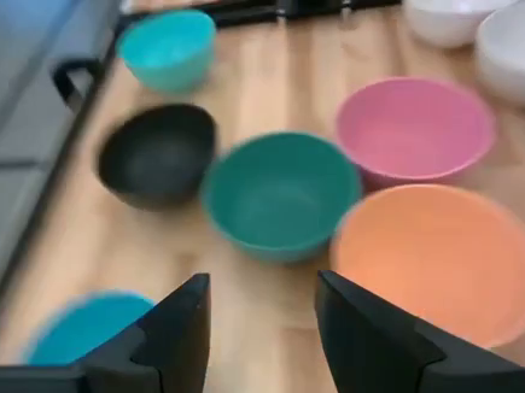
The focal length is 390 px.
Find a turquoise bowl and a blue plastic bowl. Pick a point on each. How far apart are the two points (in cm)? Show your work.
Turquoise bowl: at (281, 188), depth ≈ 45.4 cm
Blue plastic bowl: at (165, 44), depth ≈ 65.5 cm
Difference in the image plane ≈ 30.8 cm
Depth difference = 65.5 − 45.4 = 20.1 cm
Distance = √(difference in the image plane² + depth difference²) = √(30.8² + 20.1²) = 36.8 cm
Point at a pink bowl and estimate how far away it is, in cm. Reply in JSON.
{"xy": [415, 124], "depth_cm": 46.0}
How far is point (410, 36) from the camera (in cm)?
58.3
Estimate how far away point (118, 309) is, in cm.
35.4
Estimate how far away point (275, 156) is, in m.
0.441
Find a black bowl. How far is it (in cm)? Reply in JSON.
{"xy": [155, 157], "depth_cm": 51.1}
